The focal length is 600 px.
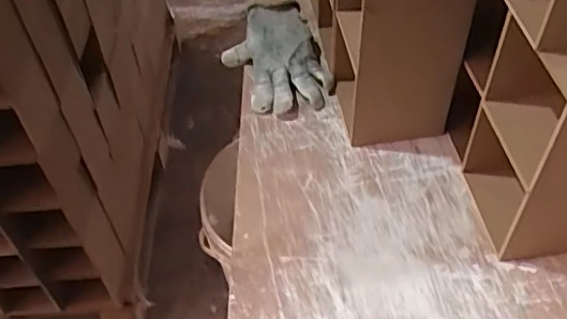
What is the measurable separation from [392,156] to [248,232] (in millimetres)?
187

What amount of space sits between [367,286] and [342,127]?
209mm

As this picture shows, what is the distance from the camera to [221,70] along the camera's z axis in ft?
6.186

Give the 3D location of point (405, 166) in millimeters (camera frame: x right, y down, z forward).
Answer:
(136, 7, 666)

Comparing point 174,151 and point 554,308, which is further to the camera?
point 174,151

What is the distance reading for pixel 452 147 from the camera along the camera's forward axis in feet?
2.289

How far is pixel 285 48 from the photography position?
0.755m

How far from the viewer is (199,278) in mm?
1404

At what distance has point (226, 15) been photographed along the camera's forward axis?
212.5 cm

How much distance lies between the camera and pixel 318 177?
65.6 cm

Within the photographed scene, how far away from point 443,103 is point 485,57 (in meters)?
0.082

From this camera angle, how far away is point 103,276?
1.143 metres

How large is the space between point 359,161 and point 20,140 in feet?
1.614

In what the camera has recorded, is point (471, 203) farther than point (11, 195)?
No

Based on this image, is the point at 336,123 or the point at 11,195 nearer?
the point at 336,123

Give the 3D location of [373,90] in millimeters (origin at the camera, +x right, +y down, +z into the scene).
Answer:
(96, -74, 630)

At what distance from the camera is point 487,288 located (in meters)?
0.570

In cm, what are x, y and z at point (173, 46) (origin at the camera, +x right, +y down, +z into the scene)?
(-34.3, -35.2, 182.4)

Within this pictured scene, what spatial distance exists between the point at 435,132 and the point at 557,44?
0.245 m

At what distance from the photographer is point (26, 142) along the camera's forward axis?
33.69 inches

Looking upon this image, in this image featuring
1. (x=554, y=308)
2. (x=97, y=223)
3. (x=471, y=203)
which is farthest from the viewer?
(x=97, y=223)

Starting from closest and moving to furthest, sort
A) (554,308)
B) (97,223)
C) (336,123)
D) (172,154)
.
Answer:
(554,308)
(336,123)
(97,223)
(172,154)
